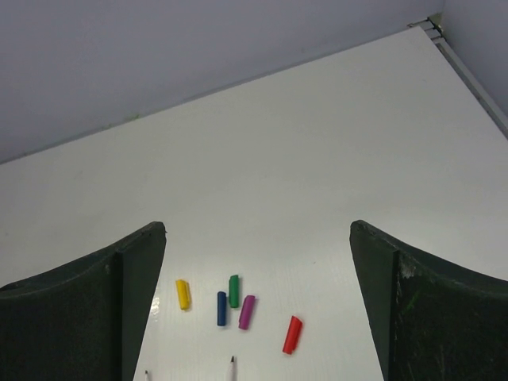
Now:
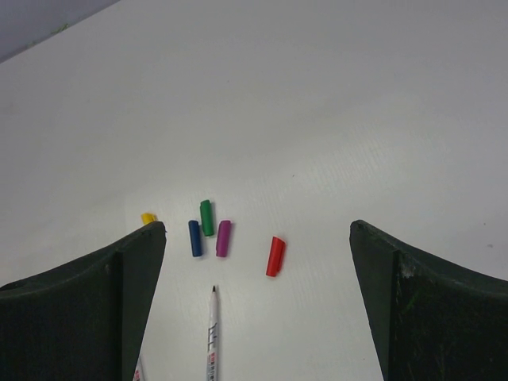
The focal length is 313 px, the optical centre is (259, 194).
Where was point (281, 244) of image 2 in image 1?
[298, 324]
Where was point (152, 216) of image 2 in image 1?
[185, 283]
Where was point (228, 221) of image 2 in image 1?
[253, 297]
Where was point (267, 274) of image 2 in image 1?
[284, 351]
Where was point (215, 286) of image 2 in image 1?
[234, 357]
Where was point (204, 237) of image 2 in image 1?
[229, 308]
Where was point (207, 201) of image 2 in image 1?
[236, 276]
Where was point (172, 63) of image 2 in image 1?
[221, 155]
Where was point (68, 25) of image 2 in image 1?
[140, 115]
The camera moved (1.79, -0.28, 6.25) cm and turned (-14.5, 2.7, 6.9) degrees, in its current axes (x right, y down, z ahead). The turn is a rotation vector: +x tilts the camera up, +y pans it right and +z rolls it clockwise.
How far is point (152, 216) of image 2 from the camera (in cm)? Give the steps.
Same point in image 1: (185, 283)
Lens distortion: small
With the camera's turn undone = (185, 283) rotated by (14.5, -2.7, -6.9) degrees = (179, 211)
Disparity in x = 179 - 152 = 27 px
Pixels from centre = 179 - 259 = -80 px
Depth = (focal length * move right - pixels from centre * move ahead) / disparity = (313 * 1.79 - (-80) * 6.25) / 27 = (560.27 - (-500)) / 27 = 1060.27 / 27 = 39.3 cm
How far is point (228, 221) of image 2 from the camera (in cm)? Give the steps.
Same point in image 1: (253, 297)
Lens distortion: small
With the camera's turn undone = (253, 297) rotated by (14.5, -2.7, -6.9) degrees = (246, 215)
Disparity in x = 246 - 228 = 18 px
Pixels from centre = 246 - 259 = -13 px
Depth = (focal length * move right - pixels from centre * move ahead) / disparity = (313 * 1.79 - (-13) * 6.25) / 18 = (560.27 - (-81.25)) / 18 = 641.52 / 18 = 35.6 cm
